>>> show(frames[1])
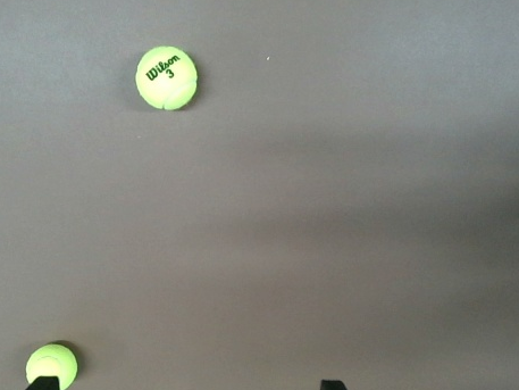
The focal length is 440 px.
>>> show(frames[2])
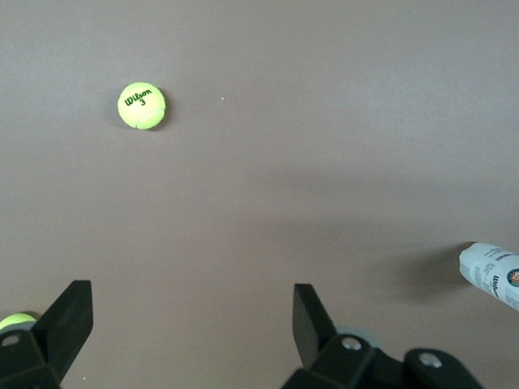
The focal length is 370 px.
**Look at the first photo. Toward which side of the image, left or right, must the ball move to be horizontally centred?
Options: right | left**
right

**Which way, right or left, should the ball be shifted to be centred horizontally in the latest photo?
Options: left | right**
right

